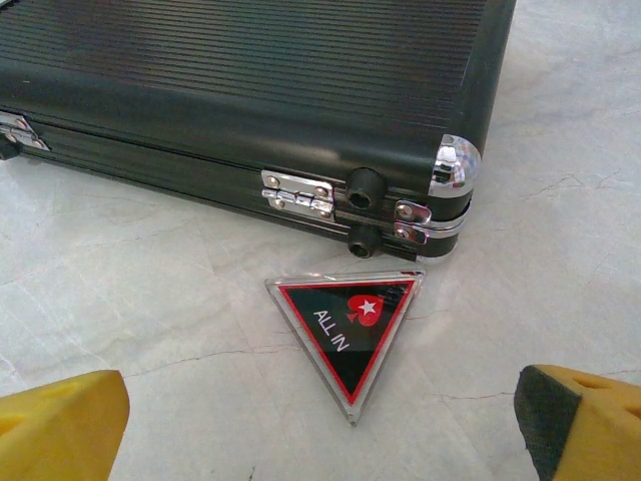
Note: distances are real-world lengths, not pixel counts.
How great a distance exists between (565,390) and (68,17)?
28.1 centimetres

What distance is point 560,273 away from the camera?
174 mm

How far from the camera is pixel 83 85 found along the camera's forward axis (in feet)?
0.570

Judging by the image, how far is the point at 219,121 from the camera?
0.153m

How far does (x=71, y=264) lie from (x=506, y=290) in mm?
210

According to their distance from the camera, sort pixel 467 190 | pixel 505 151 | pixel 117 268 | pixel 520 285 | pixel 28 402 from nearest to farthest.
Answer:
pixel 28 402
pixel 467 190
pixel 520 285
pixel 117 268
pixel 505 151

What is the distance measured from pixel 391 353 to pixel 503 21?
157mm

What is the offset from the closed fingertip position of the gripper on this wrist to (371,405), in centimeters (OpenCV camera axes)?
(1.9, 2.6, 5.4)

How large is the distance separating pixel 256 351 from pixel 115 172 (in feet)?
0.430

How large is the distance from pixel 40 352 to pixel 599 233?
10.24 inches

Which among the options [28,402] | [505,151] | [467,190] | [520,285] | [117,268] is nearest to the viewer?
[28,402]

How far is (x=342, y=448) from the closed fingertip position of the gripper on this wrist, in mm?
60

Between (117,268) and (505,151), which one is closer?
(117,268)

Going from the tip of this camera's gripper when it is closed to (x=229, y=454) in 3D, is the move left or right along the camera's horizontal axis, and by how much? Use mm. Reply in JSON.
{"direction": "left", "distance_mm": 32}

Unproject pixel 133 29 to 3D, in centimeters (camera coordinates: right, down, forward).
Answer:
(-9.4, -11.0, 20.2)

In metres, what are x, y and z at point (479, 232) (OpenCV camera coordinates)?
(0.079, -0.004, 0.190)

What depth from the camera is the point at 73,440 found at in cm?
7.5

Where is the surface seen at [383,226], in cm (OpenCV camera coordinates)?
(2.7, -0.6, 16.0)

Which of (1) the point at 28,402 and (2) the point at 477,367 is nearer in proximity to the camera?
(1) the point at 28,402

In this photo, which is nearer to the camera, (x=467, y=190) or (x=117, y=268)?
(x=467, y=190)

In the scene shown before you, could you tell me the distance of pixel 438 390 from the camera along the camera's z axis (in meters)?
0.148

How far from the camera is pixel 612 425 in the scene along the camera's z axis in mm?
65

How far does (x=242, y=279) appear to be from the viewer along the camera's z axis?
185mm

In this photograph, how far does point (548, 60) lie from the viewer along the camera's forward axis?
276 millimetres

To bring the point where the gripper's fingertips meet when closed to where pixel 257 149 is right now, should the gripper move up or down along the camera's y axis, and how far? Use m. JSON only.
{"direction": "up", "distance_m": 0.071}

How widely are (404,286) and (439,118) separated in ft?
0.228

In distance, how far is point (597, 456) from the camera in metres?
0.068
